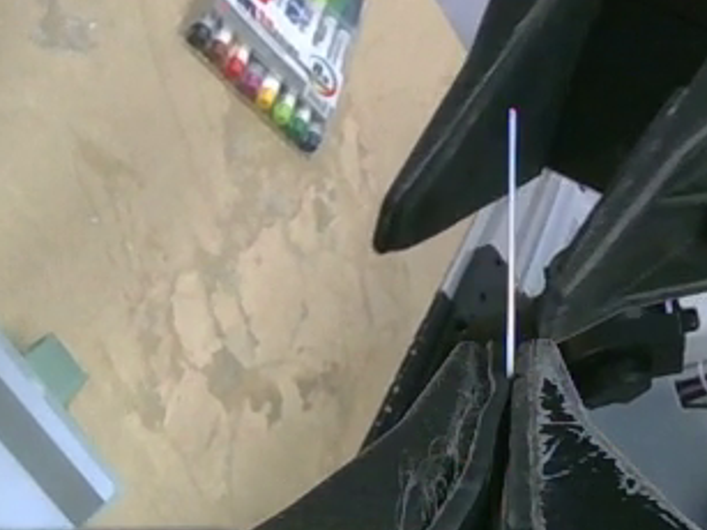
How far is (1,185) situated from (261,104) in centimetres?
16.6

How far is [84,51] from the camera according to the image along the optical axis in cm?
46.5

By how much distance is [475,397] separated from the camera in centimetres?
11.5

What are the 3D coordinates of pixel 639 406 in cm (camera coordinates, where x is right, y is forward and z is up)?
(23.9, 81.2, -12.0)

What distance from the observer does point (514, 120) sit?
21.5 cm

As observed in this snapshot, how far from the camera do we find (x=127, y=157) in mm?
465

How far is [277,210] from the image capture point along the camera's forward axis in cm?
53.8

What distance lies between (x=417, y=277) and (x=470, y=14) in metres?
0.274

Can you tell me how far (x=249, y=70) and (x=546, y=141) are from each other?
0.320 metres

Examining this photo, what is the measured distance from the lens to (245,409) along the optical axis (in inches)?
18.68

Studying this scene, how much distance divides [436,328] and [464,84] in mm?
420

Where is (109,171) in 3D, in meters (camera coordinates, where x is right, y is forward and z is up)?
(-0.102, 0.455, 0.041)

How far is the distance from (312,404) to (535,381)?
0.396m

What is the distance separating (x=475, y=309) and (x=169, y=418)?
24.6 cm

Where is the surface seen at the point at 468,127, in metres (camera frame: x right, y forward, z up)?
(0.023, 0.197, 0.027)

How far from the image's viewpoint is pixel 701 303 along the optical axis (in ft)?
1.672

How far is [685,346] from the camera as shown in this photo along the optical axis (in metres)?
0.518

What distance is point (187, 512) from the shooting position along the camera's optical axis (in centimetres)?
43.3
